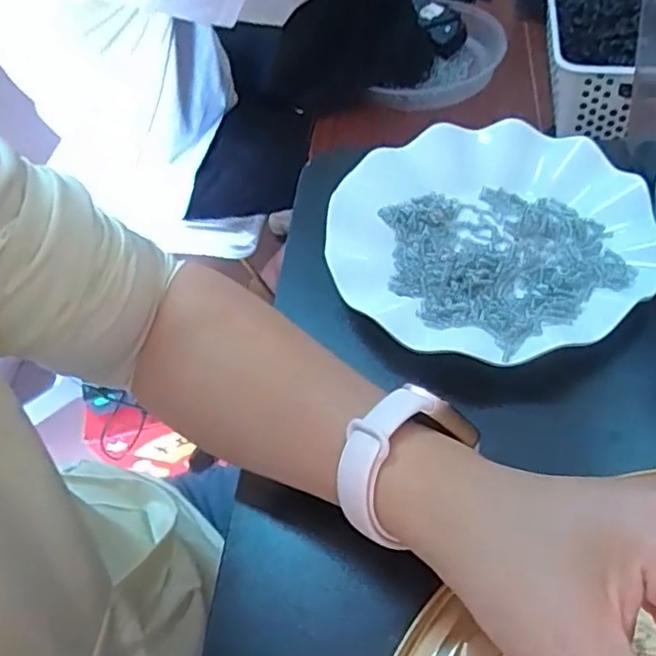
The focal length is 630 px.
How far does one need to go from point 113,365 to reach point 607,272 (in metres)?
0.256

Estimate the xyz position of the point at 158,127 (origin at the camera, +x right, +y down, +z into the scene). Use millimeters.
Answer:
(-243, -293, 993)

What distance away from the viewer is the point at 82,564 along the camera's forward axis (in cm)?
30.1

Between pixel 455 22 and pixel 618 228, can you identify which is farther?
pixel 455 22

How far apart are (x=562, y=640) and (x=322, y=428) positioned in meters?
0.129

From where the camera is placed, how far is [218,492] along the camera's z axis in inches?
20.07

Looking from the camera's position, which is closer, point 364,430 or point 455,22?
point 364,430

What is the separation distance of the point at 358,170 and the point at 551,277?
0.140 meters

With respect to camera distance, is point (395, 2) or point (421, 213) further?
point (395, 2)

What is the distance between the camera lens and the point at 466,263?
352mm

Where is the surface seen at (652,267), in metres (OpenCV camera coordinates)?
(0.172, -0.032, 0.318)

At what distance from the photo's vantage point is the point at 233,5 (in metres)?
0.734

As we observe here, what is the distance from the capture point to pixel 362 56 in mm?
857

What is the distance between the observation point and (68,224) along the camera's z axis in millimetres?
264

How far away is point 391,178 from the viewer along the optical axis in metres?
0.405

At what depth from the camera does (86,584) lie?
30.2 centimetres

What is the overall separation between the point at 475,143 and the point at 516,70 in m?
0.681

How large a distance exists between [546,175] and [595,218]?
1.88 inches

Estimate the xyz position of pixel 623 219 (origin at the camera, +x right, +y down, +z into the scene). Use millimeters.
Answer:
(171, -63, 350)

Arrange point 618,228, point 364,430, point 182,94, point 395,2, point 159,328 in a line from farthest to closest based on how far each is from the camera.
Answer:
point 182,94, point 395,2, point 618,228, point 159,328, point 364,430

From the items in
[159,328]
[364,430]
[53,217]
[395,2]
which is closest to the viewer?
[364,430]

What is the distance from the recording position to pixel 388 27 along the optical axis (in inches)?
32.62

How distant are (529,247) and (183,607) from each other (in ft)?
0.969
